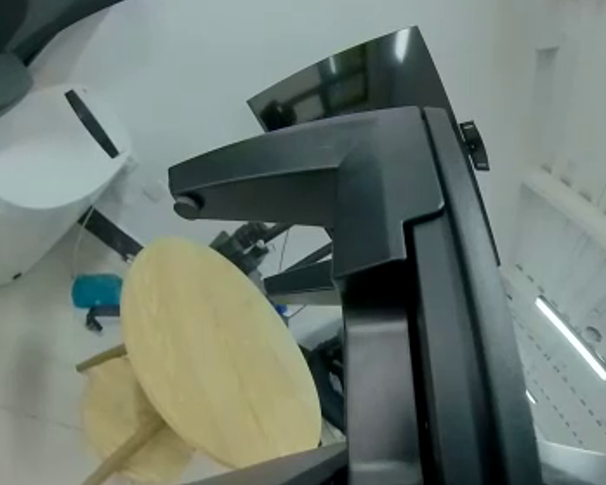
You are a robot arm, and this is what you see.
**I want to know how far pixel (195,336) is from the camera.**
46.7 cm

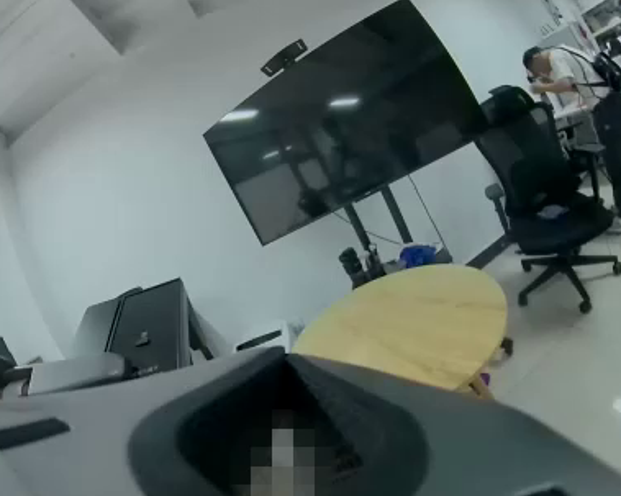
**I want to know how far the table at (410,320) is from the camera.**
57.4 cm

